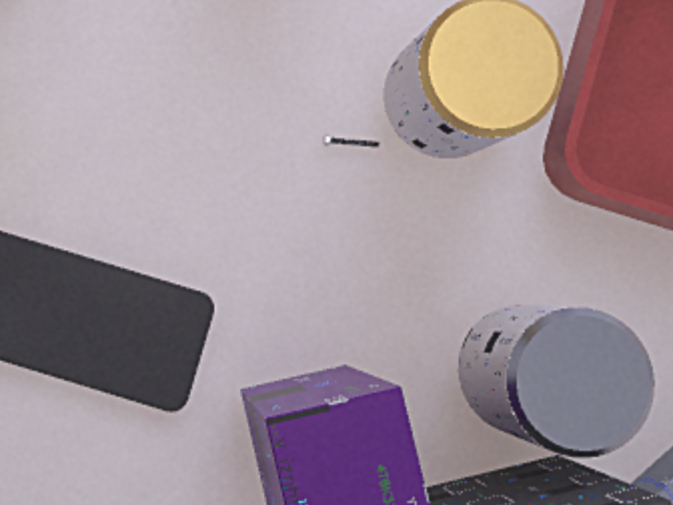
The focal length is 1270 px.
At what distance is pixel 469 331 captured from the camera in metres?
0.76

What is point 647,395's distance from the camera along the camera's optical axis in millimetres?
662

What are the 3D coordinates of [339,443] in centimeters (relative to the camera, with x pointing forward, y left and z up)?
(57.9, -0.1, -8.5)

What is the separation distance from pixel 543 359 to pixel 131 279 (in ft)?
0.77

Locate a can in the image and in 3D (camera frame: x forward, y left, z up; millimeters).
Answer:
(557, 377), at (656, -108, -61)

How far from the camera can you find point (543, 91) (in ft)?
2.17

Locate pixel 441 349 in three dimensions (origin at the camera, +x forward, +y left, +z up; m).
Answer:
(0.760, -0.060, -0.056)

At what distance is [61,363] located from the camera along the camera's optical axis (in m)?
0.72

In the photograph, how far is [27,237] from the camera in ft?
2.39

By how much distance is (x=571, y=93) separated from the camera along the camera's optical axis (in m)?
0.75

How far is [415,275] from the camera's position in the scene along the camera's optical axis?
2.493 ft

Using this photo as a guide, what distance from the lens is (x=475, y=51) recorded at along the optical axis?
656 mm
